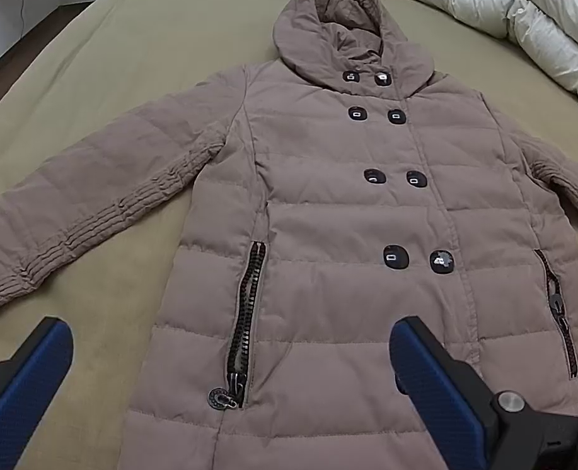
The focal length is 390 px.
What's the extra depth of the bed at (128, 35) beyond the spot at (481, 390), in meters? Just the number.
Answer:
0.561
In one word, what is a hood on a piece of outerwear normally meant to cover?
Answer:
Head
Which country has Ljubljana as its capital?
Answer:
Ljubljana is the capital of Slovenia.
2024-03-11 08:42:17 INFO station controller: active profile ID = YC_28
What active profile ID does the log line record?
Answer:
The active profile ID recorded is YC_28.
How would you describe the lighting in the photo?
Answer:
Soft and fairly dim
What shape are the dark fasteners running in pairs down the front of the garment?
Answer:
They are roughly round, like squares with rounded corners.
